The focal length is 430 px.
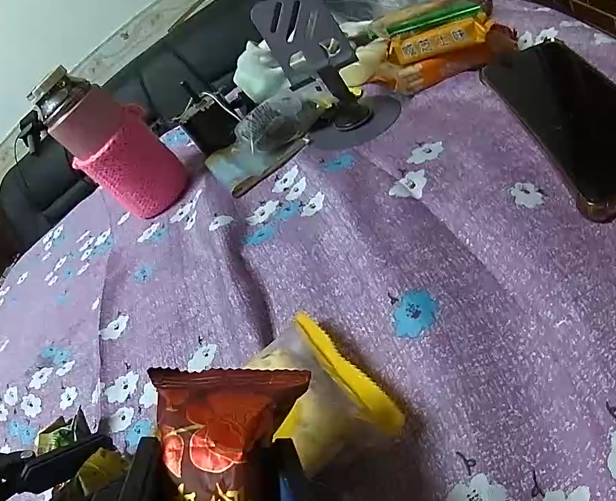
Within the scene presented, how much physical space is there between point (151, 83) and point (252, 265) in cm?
122.6

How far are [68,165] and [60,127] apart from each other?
3.909 ft

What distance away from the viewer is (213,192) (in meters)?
0.372

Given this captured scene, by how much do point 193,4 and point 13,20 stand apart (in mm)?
691

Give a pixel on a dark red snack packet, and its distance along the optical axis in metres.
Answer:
(214, 481), 0.091 metres

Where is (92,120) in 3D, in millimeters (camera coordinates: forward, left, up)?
(349, 190, 129)

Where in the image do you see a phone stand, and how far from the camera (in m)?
[312,44], 0.309 m

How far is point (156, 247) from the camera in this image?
371 mm

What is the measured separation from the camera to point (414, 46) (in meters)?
0.309

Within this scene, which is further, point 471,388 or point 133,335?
point 133,335

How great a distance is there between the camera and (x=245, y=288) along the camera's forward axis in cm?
25.2

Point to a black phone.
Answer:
(583, 127)

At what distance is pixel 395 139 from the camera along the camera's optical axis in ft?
0.977

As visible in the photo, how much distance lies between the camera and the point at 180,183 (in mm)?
422

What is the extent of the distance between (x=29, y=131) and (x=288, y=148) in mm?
1460

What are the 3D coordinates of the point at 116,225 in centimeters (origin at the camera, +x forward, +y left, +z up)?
(47.5, 22.5, 3.6)

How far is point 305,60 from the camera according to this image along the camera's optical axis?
12.43 inches

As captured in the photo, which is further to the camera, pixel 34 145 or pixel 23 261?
pixel 34 145

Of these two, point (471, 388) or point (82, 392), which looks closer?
point (471, 388)

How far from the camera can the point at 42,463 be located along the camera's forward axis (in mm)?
159
